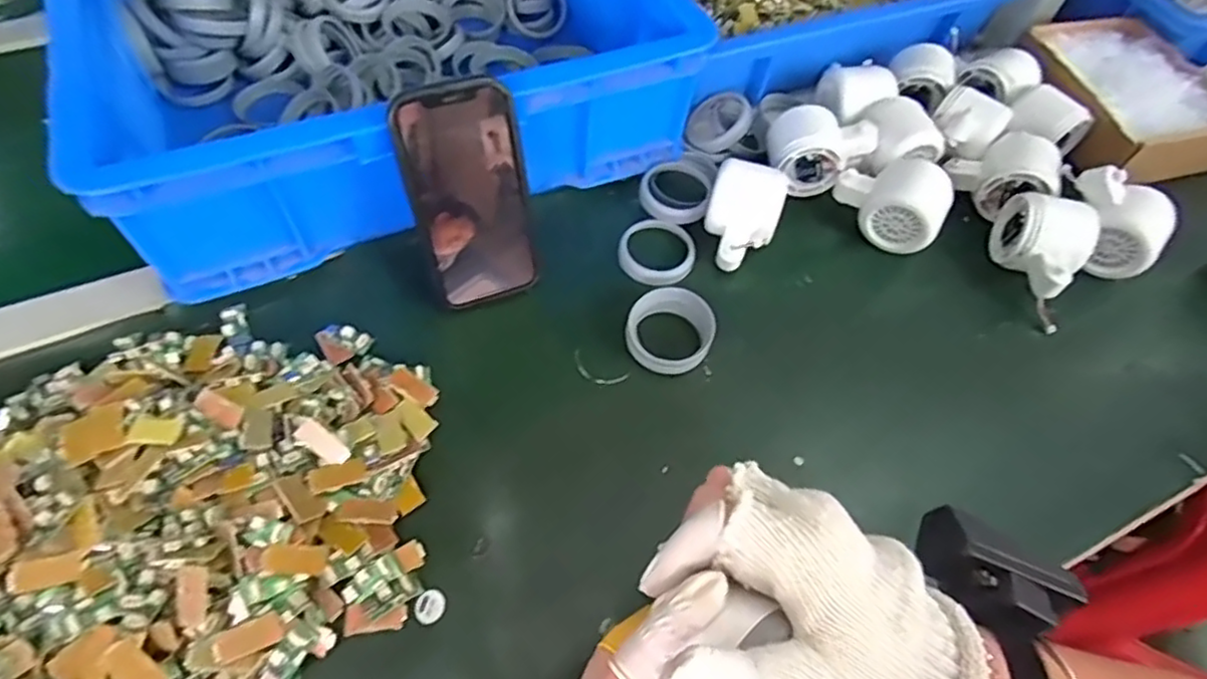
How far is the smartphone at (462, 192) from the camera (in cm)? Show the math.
Opposite edges: (442, 82), (496, 297)
Actual size across the line of sight ~ 14.5 cm
Apparent size = sqrt((496 - 442)**2 + (297 - 82)**2) = 222 px
Focal length ~ 660 px
Distance from the camera = focal length * actual size / apparent size = 660 * 14.5 / 222 = 43.1 cm
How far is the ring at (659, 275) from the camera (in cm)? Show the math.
Opposite edges: (617, 252), (695, 252)
Actual size across the line of sight ~ 6.0 cm
Apparent size = 695 - 617 = 78 px
Distance from the camera = focal length * actual size / apparent size = 660 * 6.0 / 78 = 50.8 cm
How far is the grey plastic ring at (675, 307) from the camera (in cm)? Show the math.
Opposite edges: (624, 331), (716, 331)
Actual size across the line of sight ~ 6.4 cm
Apparent size = 716 - 624 = 92 px
Distance from the camera = focal length * actual size / apparent size = 660 * 6.4 / 92 = 45.9 cm
